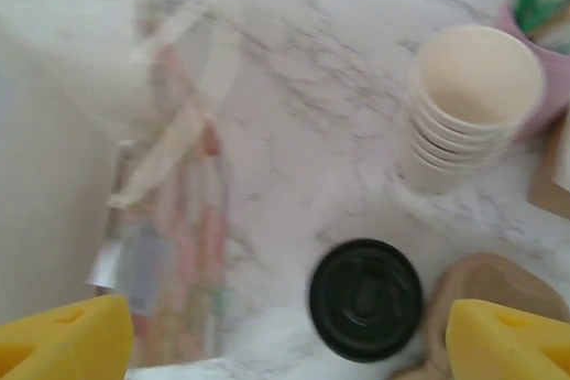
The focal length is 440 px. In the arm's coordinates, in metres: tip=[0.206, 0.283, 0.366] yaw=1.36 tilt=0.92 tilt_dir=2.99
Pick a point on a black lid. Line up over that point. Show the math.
Black lid: pixel (364, 300)
Where the gripper would land: (319, 358)
Offset right in the picture ≈ 0.036 m
Offset up in the picture ≈ 0.035 m
Picture right, in the arm's axes = (cos(yaw), sin(yaw)) = (cos(1.36), sin(1.36)) = (0.209, 0.978)
Picture up, in the arm's axes = (-sin(yaw), cos(yaw)) = (-0.978, 0.209)
Move = offset right × picture right + offset up × picture up = 0.036 × (0.209, 0.978) + 0.035 × (-0.978, 0.209) = (-0.027, 0.043) m
Goal = tip + move = (0.206, 0.283) + (-0.027, 0.043) = (0.179, 0.326) m
Distance to move = √((-0.027)² + 0.043²) = 0.051 m
Lined up to begin with (within 0.02 m)? 0.051 ≥ 0.02, so no
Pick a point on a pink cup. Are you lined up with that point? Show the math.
Pink cup: pixel (568, 77)
Where the gripper would land: (319, 358)
Offset right in the picture ≈ 0.225 m
Offset up in the picture ≈ 0.219 m
Picture right, in the arm's axes = (cos(yaw), sin(yaw)) = (cos(1.36), sin(1.36)) = (0.209, 0.978)
Picture up, in the arm's axes = (-sin(yaw), cos(yaw)) = (-0.978, 0.209)
Move = offset right × picture right + offset up × picture up = 0.225 × (0.209, 0.978) + 0.219 × (-0.978, 0.209) = (-0.167, 0.266) m
Goal = tip + move = (0.206, 0.283) + (-0.167, 0.266) = (0.039, 0.549) m
Distance to move = √((-0.167)² + 0.266²) = 0.314 m
Lined up (within 0.02 m)? 0.314 ≥ 0.02, so no
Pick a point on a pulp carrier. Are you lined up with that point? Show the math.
Pulp carrier: pixel (484, 274)
Where the gripper would land: (319, 358)
Offset right in the picture ≈ 0.143 m
Offset up in the picture ≈ 0.063 m
Picture right, in the arm's axes = (cos(yaw), sin(yaw)) = (cos(1.36), sin(1.36)) = (0.209, 0.978)
Picture up, in the arm's axes = (-sin(yaw), cos(yaw)) = (-0.978, 0.209)
Move = offset right × picture right + offset up × picture up = 0.143 × (0.209, 0.978) + 0.063 × (-0.978, 0.209) = (-0.032, 0.153) m
Goal = tip + move = (0.206, 0.283) + (-0.032, 0.153) = (0.174, 0.436) m
Distance to move = √((-0.032)² + 0.153²) = 0.156 m
Lined up (within 0.02 m)? 0.156 ≥ 0.02, so no
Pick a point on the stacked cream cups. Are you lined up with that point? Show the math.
Stacked cream cups: pixel (474, 98)
Where the gripper would land: (319, 358)
Offset right in the picture ≈ 0.121 m
Offset up in the picture ≈ 0.168 m
Picture right, in the arm's axes = (cos(yaw), sin(yaw)) = (cos(1.36), sin(1.36)) = (0.209, 0.978)
Picture up, in the arm's axes = (-sin(yaw), cos(yaw)) = (-0.978, 0.209)
Move = offset right × picture right + offset up × picture up = 0.121 × (0.209, 0.978) + 0.168 × (-0.978, 0.209) = (-0.139, 0.153) m
Goal = tip + move = (0.206, 0.283) + (-0.139, 0.153) = (0.067, 0.436) m
Distance to move = √((-0.139)² + 0.153²) = 0.207 m
Lined up (within 0.02 m)? 0.207 ≥ 0.02, so no
